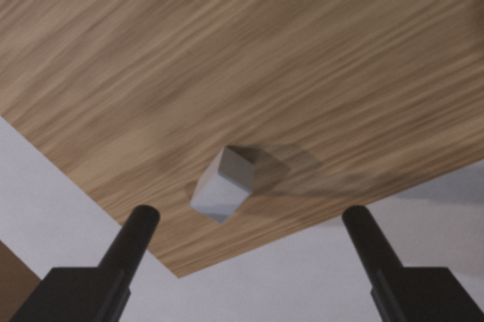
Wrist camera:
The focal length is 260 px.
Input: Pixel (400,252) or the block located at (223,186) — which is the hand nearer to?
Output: the block located at (223,186)
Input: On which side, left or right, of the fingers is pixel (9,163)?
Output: left
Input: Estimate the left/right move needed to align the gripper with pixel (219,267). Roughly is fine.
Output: left 2 centimeters
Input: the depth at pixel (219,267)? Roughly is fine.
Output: approximately 17 centimeters
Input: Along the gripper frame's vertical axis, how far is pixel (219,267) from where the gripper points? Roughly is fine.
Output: down 7 centimeters
